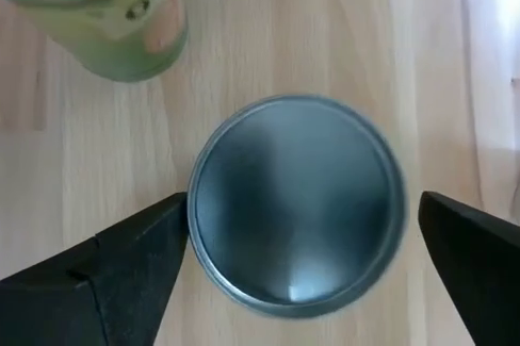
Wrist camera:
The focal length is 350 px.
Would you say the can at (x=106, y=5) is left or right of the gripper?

Left.

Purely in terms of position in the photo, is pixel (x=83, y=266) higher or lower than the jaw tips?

Lower.

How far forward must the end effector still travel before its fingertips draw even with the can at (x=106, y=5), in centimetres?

~2.6 cm.

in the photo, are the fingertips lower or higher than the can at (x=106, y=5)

Lower.

